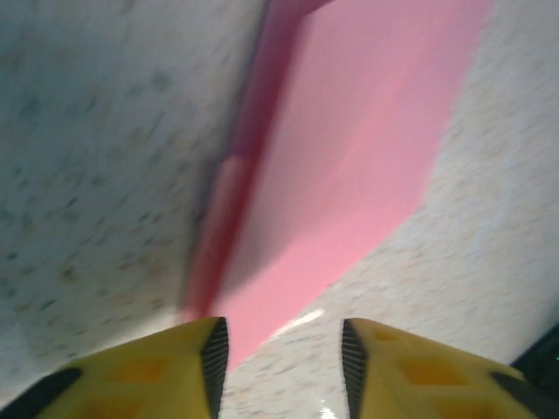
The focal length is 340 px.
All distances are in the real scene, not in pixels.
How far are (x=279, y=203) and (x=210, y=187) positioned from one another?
0.080 ft

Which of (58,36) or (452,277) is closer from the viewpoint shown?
(58,36)

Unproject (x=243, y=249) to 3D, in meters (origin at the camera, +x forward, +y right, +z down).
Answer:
(0.108, -0.012, 0.013)

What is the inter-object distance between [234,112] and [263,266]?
5.2cm

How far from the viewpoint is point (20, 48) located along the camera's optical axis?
65mm

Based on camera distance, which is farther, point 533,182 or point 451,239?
point 533,182

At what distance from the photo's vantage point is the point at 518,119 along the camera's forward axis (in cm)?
17.7

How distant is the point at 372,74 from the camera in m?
0.114

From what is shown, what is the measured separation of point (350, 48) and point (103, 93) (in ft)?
0.241

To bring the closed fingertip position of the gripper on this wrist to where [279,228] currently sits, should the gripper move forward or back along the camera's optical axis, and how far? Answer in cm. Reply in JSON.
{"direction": "forward", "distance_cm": 2.0}

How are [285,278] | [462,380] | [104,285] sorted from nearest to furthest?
[462,380]
[104,285]
[285,278]

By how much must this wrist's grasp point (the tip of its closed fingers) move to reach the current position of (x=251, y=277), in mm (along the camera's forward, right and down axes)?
(21, -10, -11)

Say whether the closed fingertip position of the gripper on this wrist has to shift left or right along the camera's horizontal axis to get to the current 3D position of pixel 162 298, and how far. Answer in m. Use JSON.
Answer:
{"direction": "left", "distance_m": 0.035}

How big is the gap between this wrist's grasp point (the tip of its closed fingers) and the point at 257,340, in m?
0.036

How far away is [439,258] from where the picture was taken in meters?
0.178

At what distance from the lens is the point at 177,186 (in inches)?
3.56

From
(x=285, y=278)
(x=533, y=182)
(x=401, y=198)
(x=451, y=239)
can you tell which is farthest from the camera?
(x=533, y=182)

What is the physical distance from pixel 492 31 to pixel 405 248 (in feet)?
0.326

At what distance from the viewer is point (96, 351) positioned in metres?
0.093

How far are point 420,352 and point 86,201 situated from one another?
0.269 ft

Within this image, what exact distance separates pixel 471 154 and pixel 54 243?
0.171 meters

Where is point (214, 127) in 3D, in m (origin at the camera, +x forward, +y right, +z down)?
(0.091, -0.017, -0.022)

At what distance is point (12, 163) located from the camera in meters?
0.070

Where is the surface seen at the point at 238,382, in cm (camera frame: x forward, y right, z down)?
(12.6, -1.5, 6.5)

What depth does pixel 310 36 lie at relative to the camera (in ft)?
0.319

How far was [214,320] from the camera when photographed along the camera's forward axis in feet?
0.278

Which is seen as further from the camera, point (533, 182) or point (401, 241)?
point (533, 182)
